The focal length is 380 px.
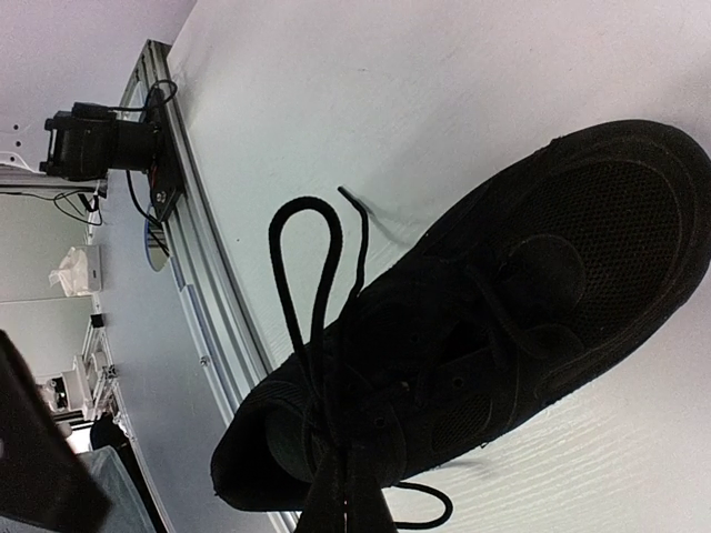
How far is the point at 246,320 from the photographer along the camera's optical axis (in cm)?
33.9

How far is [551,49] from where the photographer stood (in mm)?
158

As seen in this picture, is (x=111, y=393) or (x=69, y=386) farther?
(x=69, y=386)

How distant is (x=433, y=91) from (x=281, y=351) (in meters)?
0.23

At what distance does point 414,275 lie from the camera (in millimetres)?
149

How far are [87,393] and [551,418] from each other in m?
1.01

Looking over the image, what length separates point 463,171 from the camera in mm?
199

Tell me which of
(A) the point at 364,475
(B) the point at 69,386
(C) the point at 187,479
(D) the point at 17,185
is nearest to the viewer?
(A) the point at 364,475

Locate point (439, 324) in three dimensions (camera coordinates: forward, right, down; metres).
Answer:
(0.131, 0.032, 0.020)

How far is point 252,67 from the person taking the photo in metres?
0.32

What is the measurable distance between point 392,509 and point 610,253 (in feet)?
0.77

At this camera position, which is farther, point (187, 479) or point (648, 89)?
point (187, 479)

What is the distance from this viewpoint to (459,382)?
0.402 ft

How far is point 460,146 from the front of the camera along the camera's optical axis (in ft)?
0.65

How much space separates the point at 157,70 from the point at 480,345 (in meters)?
0.57

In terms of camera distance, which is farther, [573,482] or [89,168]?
[89,168]

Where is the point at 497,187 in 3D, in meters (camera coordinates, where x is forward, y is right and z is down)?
(0.139, 0.058, -0.031)

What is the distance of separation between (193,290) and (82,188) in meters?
0.46

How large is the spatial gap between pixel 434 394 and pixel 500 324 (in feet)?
0.11

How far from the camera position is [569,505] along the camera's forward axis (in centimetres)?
15.9

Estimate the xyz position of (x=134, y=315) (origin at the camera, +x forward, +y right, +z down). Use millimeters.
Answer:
(537, -334, 76)

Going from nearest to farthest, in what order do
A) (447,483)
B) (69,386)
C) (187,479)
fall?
(447,483) → (187,479) → (69,386)

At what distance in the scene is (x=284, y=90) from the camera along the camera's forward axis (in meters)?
0.29
